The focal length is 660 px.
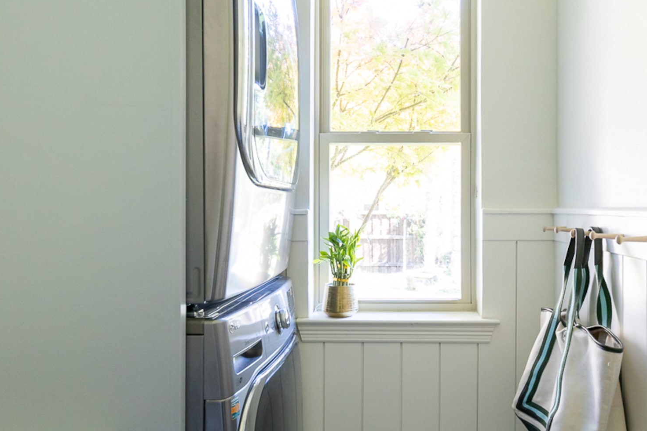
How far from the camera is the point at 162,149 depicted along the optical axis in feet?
4.05

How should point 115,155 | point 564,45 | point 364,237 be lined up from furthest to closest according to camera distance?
point 364,237 → point 564,45 → point 115,155

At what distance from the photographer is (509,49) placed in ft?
6.50

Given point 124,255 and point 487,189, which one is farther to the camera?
point 487,189

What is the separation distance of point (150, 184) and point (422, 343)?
108cm

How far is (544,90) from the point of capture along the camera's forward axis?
1968 mm

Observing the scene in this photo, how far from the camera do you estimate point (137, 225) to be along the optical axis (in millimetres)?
1246

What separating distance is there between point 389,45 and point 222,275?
121 centimetres

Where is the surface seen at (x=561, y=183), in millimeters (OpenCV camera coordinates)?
(723, -98, 1920)

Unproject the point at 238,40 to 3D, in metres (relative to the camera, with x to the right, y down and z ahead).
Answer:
(-0.16, -0.34, 1.30)

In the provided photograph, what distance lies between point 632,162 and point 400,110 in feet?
3.23

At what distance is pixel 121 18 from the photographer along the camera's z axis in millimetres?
1242

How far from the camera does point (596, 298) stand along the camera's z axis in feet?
4.72

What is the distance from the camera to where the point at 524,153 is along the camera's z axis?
1.98 metres

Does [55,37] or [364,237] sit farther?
[364,237]

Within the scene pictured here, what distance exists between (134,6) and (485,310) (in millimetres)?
1311

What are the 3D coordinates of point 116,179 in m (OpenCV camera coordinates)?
(-0.37, -0.07, 1.25)

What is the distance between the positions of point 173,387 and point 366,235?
108cm

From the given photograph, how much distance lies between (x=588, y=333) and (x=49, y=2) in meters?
1.21

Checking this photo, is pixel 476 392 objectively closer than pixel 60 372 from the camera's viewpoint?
No

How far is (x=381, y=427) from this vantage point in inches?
79.1

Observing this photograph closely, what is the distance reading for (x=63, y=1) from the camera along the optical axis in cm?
125

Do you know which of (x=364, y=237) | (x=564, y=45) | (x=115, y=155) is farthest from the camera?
(x=364, y=237)
